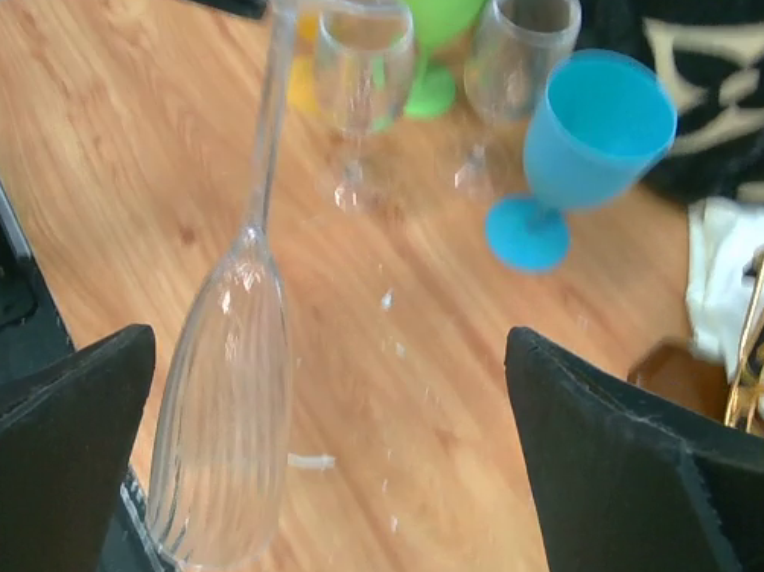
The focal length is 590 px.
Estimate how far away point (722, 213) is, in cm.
50.4
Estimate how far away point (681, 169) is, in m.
0.48
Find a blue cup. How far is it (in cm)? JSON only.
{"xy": [603, 125], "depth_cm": 41.3}
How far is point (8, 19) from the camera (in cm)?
58.6
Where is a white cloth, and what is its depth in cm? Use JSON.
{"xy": [728, 230], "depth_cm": 49.7}
